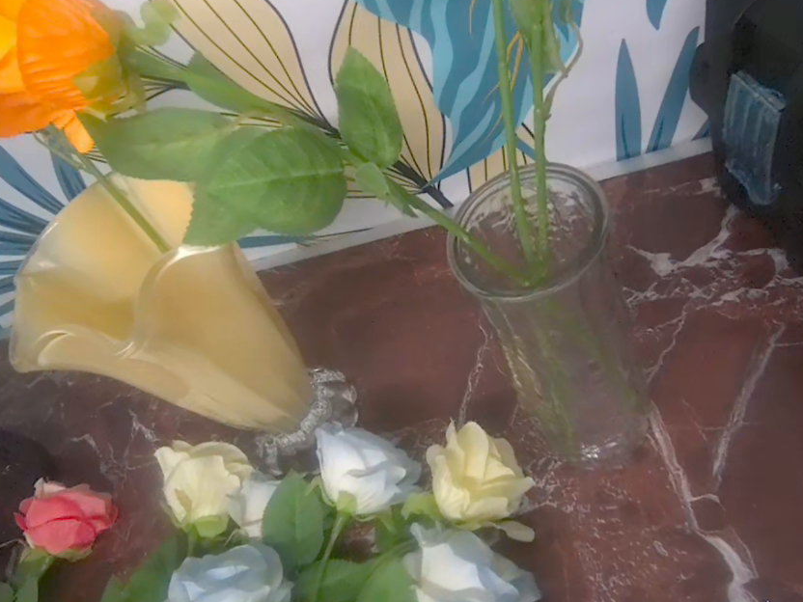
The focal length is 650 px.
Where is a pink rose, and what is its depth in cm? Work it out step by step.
Position in the image: (61, 516)
Opposite edges: (27, 499), (97, 536)
Apparent size = sqrt((97 - 27)^2 + (536 - 499)^2) = 79 px
Physical size: about 6.2 cm
Depth = focal length * physical size / apparent size = 650 * 6.2 / 79 = 51.0 cm
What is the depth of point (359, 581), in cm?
43.9
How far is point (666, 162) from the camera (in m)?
0.561
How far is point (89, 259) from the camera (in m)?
0.412
